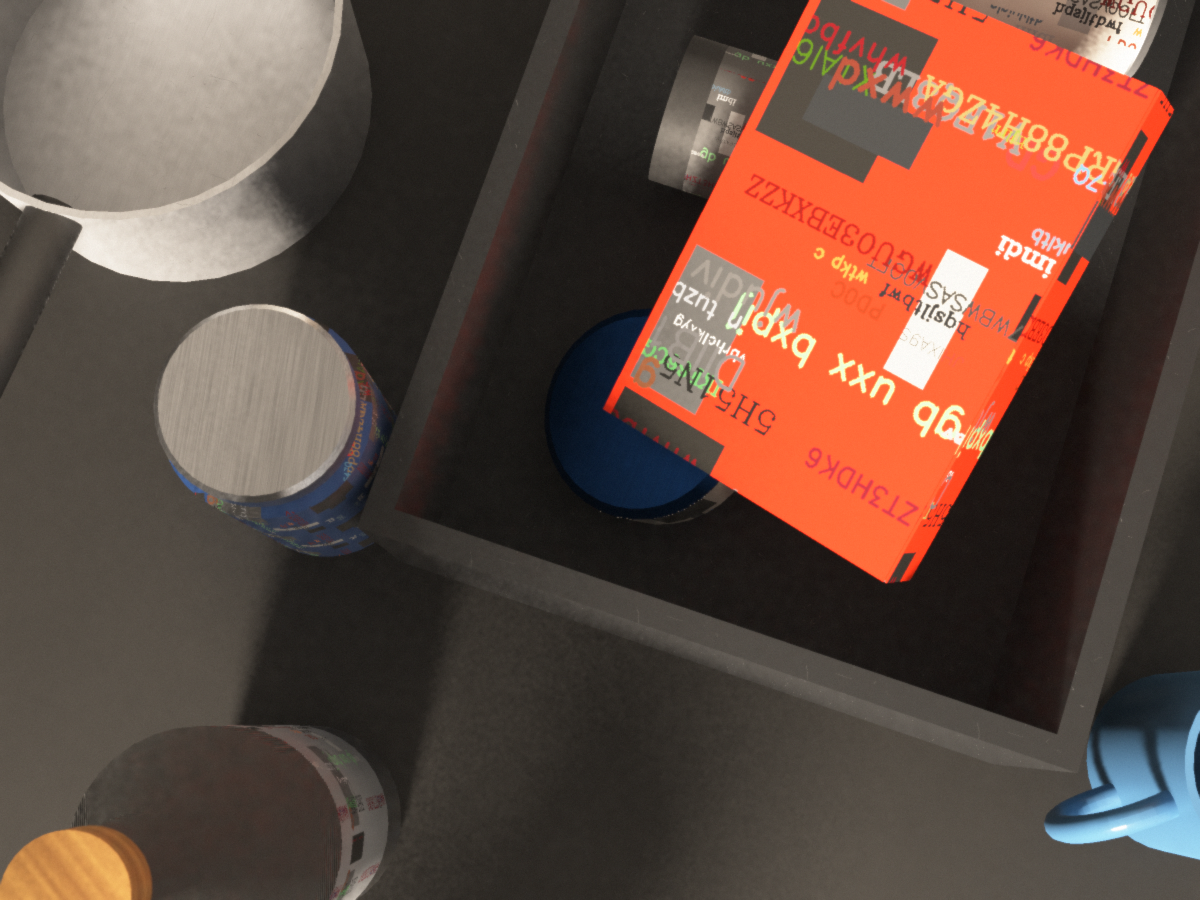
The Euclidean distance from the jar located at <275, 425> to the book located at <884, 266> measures 9 inches.
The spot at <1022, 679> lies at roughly 24 inches from the camera.
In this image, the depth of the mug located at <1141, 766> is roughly 23 inches.
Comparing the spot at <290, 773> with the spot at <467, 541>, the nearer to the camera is the spot at <290, 773>.
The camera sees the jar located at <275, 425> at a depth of 21 inches.
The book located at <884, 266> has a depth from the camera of 22 inches.
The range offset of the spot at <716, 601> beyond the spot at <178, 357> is 5 inches.
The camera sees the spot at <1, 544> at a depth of 27 inches.
